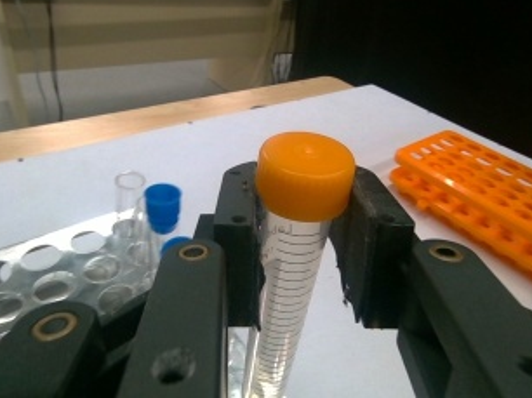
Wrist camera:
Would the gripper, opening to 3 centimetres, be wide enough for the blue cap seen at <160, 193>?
Yes.
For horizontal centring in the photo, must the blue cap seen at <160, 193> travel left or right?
Right.
